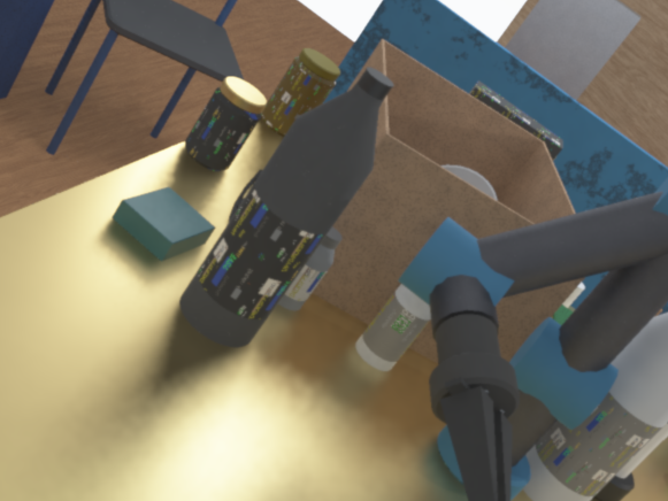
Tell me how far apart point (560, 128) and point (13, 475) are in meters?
1.395

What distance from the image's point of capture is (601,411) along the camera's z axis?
1.063 m

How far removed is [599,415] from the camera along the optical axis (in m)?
1.064

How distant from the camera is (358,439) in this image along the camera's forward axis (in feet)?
3.313

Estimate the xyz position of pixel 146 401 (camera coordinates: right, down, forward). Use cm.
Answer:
(-16.5, 13.3, 86.8)

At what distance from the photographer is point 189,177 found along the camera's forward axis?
4.140 feet

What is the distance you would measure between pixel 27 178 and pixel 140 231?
1.795 metres

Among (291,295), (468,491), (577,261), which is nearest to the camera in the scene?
(468,491)

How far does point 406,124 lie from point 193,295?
0.624 meters

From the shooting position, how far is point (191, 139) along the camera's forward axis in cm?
130.5

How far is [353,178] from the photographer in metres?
0.925

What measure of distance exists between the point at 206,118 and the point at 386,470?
0.537 meters

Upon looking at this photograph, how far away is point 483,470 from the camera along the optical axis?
0.797m

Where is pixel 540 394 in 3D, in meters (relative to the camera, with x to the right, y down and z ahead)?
(0.211, 0.147, 1.012)

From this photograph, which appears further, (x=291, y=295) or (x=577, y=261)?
(x=291, y=295)

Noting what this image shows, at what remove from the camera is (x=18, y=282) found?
89.9 centimetres

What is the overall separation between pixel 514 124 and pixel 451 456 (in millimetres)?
633

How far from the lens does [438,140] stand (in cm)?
152.9

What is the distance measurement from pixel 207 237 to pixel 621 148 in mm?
1008

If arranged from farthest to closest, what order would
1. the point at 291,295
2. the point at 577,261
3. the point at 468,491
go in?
the point at 291,295 → the point at 577,261 → the point at 468,491

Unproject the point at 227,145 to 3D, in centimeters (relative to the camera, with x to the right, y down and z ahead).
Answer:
(-14.0, -13.8, 129.3)

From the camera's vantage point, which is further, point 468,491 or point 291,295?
point 291,295

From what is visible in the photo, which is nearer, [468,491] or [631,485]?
[468,491]
